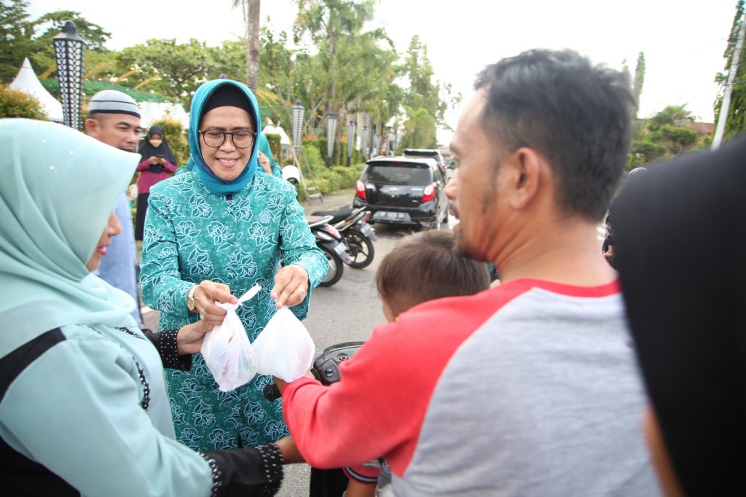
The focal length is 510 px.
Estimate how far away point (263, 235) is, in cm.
138.2
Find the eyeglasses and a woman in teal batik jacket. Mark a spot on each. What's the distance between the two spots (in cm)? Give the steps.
Eyeglasses: pixel (235, 138), depth ≈ 140.0 cm
Woman in teal batik jacket: pixel (224, 261), depth ≈ 133.8 cm
Difference in the image plane ≈ 33.5 cm
Depth difference = 140.0 - 133.8 = 6.2 cm
Total distance = √(difference in the image plane² + depth difference²) = √(33.5² + 6.2²) = 34.1 cm
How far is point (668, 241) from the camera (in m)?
0.62
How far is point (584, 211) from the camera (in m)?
0.83
